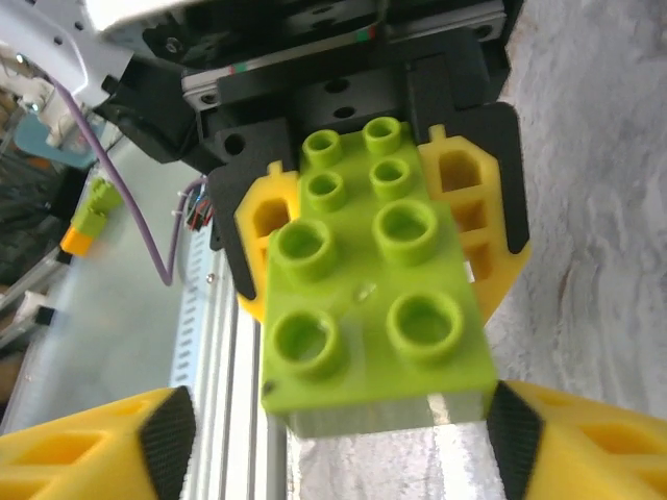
What depth does the camera see the lime-green studded plastic bricks at column 375, row 302 at?
[A] 121 mm [B] 48 mm [C] 76 mm [D] 30 mm
Answer: [C] 76 mm
Which one is farther, camera-wise: the spot at pixel column 77, row 245 or the spot at pixel column 270, row 207?
[A] the spot at pixel column 270, row 207 [B] the spot at pixel column 77, row 245
Answer: [B] the spot at pixel column 77, row 245
Between the spot at pixel column 20, row 198 and the spot at pixel column 48, row 436, what's closest to the camera?
[A] the spot at pixel column 48, row 436 [B] the spot at pixel column 20, row 198
Answer: [A] the spot at pixel column 48, row 436
